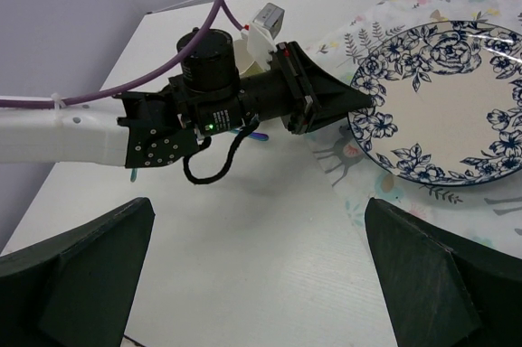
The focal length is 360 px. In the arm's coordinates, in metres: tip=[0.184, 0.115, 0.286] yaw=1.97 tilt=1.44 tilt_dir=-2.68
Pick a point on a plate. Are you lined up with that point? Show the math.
Plate: at (459, 110)
Going straight down, the gripper lands at: (382, 309)
Error right in the picture ≈ 0.125 m
Error up in the picture ≈ 0.196 m
Picture right, in the arm's axes = (cos(yaw), sin(yaw)) = (cos(1.97), sin(1.97)) = (-0.389, 0.921)
Picture up, in the arm's axes = (-sin(yaw), cos(yaw)) = (-0.921, -0.389)
Move = error right × picture right + error up × picture up = 0.125 × (-0.389, 0.921) + 0.196 × (-0.921, -0.389) = (-0.229, 0.039) m
New position = tip + move = (0.184, 0.115) + (-0.229, 0.039) = (-0.045, 0.154) m
Length of the move = √((-0.229)² + 0.039²) = 0.232 m
Lined up (within 0.02 m)? 0.232 ≥ 0.02, so no
